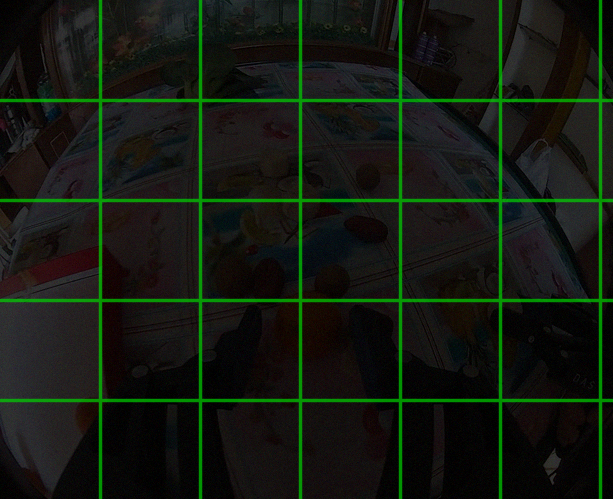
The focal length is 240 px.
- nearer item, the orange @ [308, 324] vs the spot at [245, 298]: the orange @ [308, 324]
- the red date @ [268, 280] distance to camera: 0.134 m
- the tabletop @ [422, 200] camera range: 0.199 m
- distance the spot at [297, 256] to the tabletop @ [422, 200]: 0.133 m
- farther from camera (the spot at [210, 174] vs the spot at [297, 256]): the spot at [210, 174]
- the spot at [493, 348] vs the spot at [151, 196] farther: the spot at [151, 196]
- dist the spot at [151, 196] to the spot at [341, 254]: 0.174 m
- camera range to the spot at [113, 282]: 0.121 m
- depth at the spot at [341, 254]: 0.162 m
